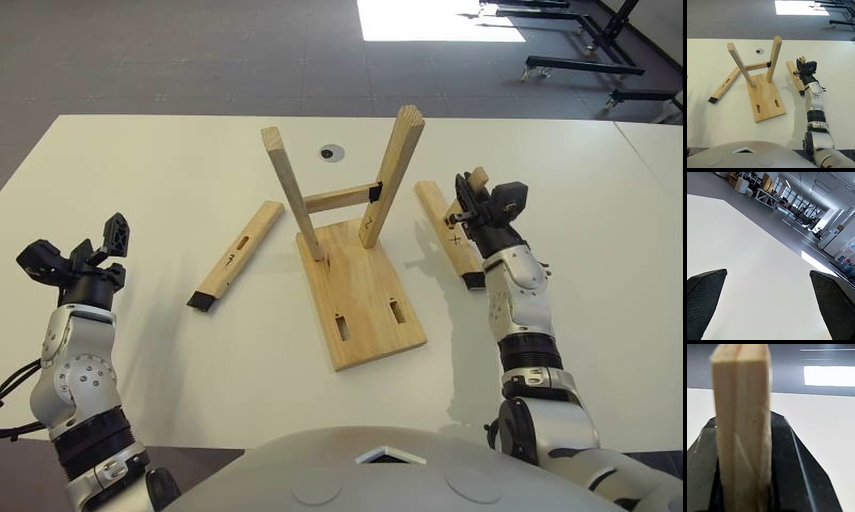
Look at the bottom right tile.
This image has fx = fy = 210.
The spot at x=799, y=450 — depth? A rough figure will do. Approx. 0.07 meters
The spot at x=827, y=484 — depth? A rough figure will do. Approx. 0.06 meters
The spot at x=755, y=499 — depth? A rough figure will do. Approx. 0.06 meters
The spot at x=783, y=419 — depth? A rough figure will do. Approx. 0.08 meters
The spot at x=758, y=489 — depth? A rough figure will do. Approx. 0.06 meters
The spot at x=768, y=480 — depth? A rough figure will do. Approx. 0.06 meters
